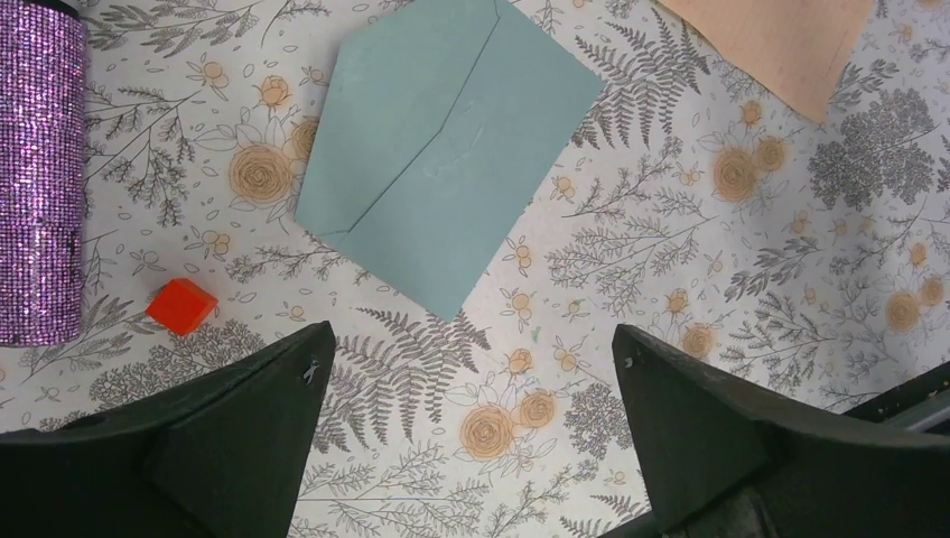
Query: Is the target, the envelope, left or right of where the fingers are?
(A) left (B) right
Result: A
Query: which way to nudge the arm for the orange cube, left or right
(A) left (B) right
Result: A
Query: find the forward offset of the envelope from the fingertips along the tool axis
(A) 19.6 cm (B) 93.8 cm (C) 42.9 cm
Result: A
